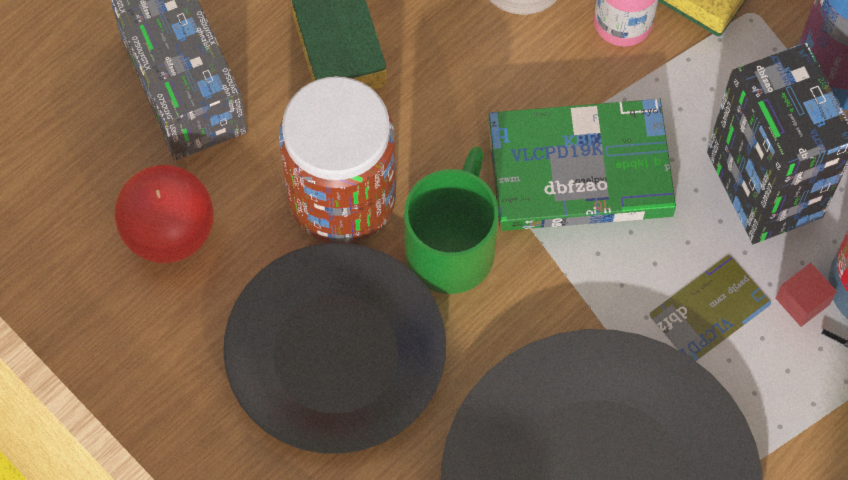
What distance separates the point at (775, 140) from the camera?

1.61 meters.

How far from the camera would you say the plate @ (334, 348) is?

Maybe 1.71 meters.

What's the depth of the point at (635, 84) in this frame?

Around 1.80 meters.

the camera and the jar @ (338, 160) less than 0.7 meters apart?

no

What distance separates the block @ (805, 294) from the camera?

Roughly 1.70 meters from the viewpoint.

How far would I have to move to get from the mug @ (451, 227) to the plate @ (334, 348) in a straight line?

Somewhere around 0.14 meters.

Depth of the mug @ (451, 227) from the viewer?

The mug @ (451, 227) sits about 1.75 meters away.

